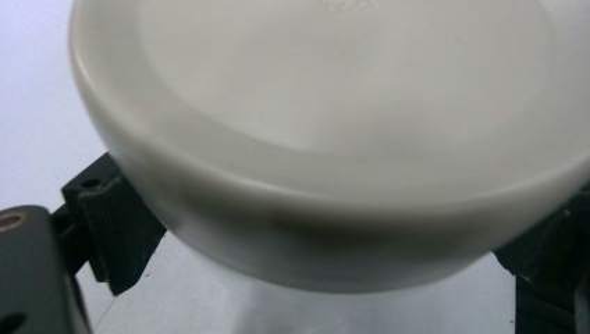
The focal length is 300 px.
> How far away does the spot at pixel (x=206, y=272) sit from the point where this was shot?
169 millimeters
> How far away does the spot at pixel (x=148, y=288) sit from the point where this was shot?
164 millimeters
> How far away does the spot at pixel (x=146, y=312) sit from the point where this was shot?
157 millimeters
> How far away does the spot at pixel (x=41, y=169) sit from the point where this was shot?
198 millimeters
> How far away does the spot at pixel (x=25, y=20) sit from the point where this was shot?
275 millimeters
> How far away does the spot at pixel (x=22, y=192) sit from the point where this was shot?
189 millimeters
